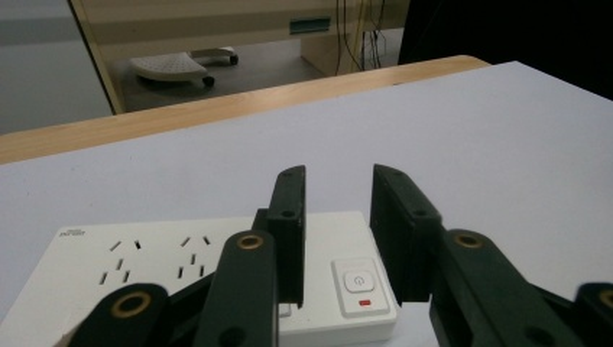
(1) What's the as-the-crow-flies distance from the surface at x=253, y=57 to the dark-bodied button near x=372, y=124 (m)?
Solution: I can't see the dark-bodied button here.
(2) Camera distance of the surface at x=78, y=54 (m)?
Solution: 1.121 m, roughly.
